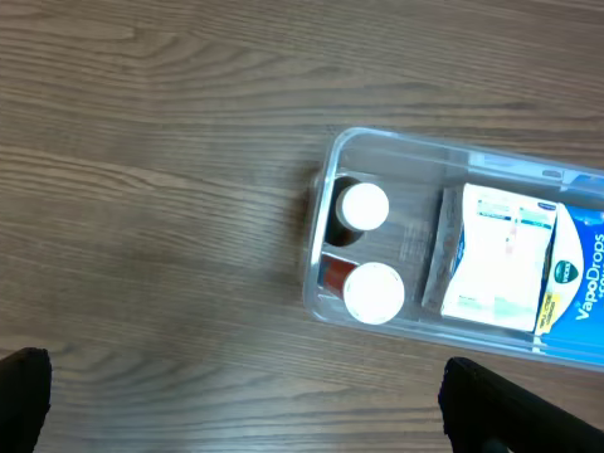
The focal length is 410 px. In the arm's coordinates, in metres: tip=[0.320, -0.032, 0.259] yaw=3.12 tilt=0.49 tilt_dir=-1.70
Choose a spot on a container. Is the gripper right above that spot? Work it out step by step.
Container: pixel (414, 165)
Spot straight below the gripper: (225, 273)
Error right in the picture: about 0.171 m
Error up in the picture: about 0.100 m
Picture right, in the arm's axes = (cos(yaw), sin(yaw)) = (cos(3.12), sin(3.12)) = (-1.000, 0.022)
Picture up, in the arm's axes = (-sin(yaw), cos(yaw)) = (-0.022, -1.000)
Move = error right * picture right + error up * picture up = 0.171 * (-1.000, 0.022) + 0.100 * (-0.022, -1.000) = (-0.173, -0.096) m
New position = tip + move = (0.320, -0.032) + (-0.173, -0.096) = (0.147, -0.128) m
Length of the move = sqrt((-0.173)^2 + (-0.096)^2) = 0.198 m
Lined up (within 0.02 m)? 0.198 >= 0.02, so no
